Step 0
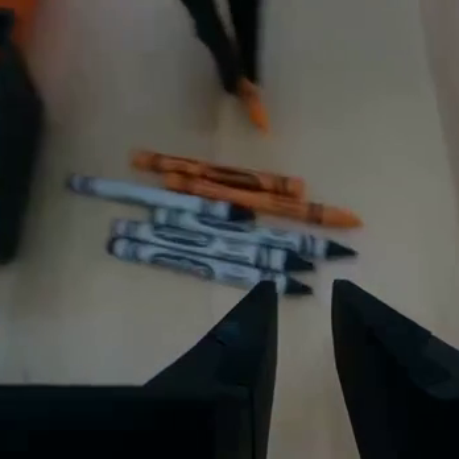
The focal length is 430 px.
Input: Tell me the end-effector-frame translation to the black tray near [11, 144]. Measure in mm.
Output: left 120, up 24 and forward 88
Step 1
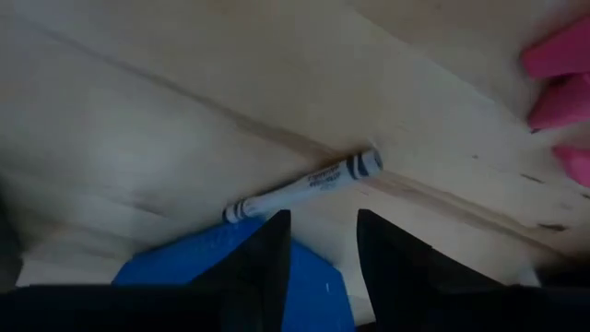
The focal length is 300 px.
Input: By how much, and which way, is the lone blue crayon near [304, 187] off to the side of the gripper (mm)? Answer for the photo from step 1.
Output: left 8
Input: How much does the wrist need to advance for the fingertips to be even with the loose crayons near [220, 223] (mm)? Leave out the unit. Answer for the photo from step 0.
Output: 82
